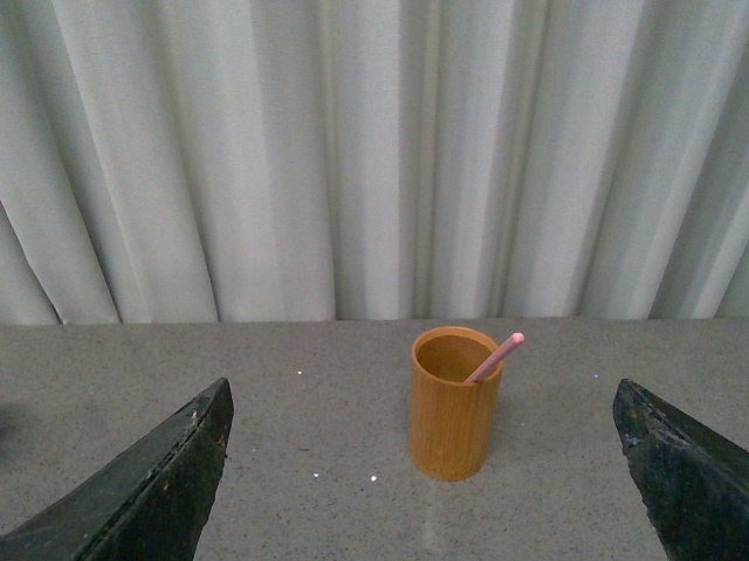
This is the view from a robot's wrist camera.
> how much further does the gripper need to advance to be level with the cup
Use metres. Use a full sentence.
In the pointing direction, the distance still to close between the jaws and the cup is 0.215 m.
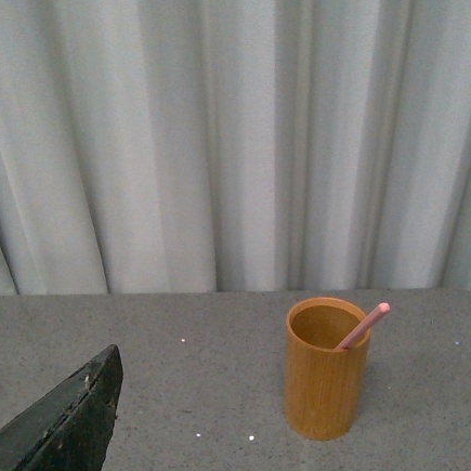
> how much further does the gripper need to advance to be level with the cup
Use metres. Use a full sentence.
In the pointing direction, the distance still to close between the jaws and the cup is 0.216 m.
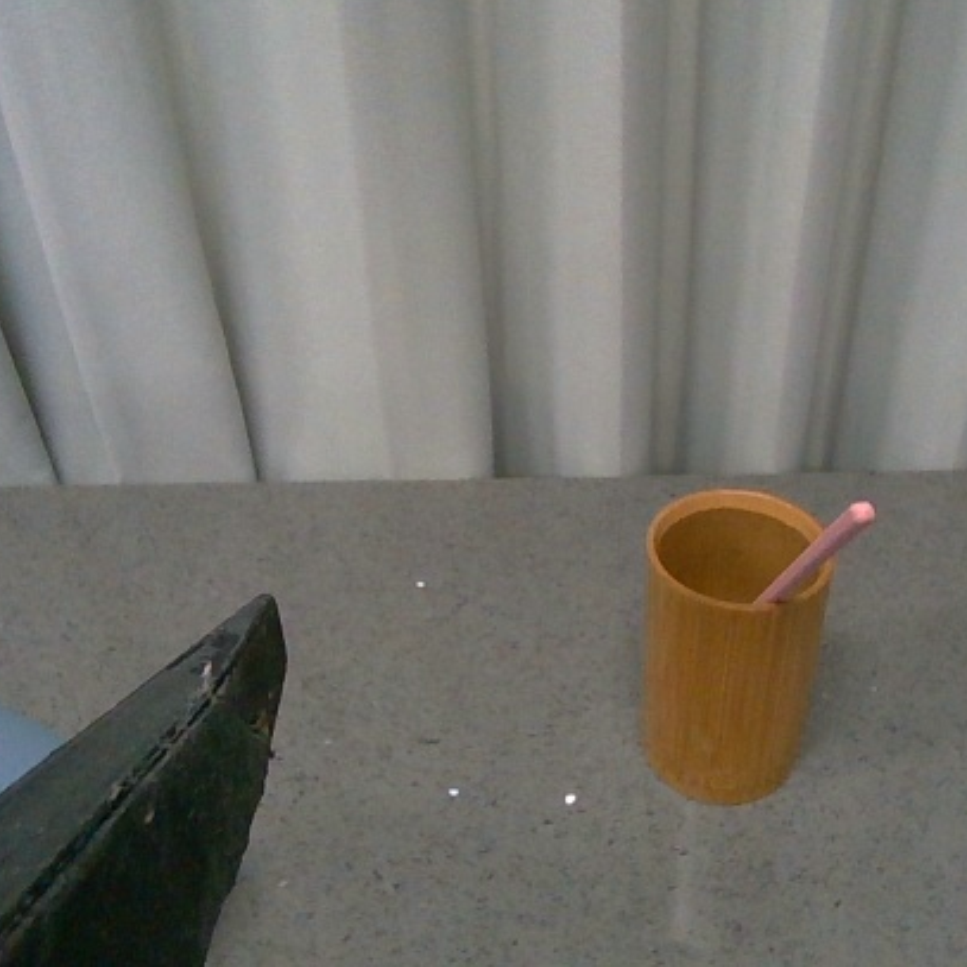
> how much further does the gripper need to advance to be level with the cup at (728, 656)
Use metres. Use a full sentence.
In the pointing direction, the distance still to close between the jaws and the cup at (728, 656) is 0.215 m.
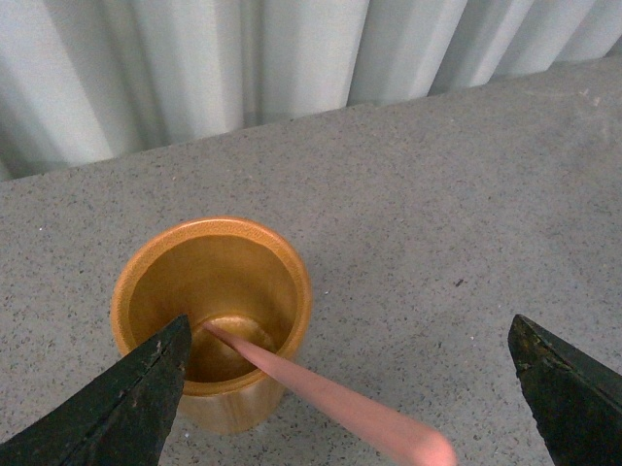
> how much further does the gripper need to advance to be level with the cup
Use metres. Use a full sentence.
In the pointing direction, the distance still to close between the jaws and the cup is 0.099 m.
